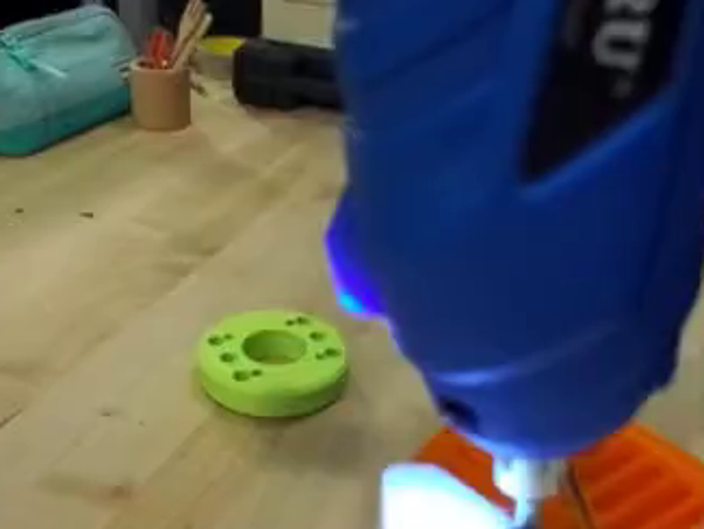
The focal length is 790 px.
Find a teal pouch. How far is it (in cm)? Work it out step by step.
Position in the image: (42, 79)
Endpoints: (25, 22), (53, 144)
Apparent span = √((53 − 25)² + (144 − 22)²) = 125 px
True span ≈ 11.6 cm
Depth = focal length × true span ÷ apparent span = 790 × 11.6 ÷ 125 = 73.3 cm
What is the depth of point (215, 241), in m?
0.61
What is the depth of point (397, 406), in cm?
45.5
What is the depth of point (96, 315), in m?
0.51
